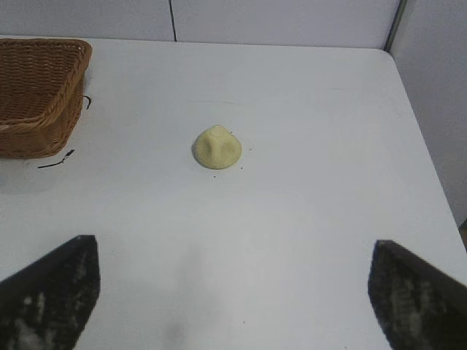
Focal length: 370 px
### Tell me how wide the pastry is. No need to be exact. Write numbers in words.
six centimetres

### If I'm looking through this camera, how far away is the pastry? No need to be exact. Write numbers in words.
forty-six centimetres

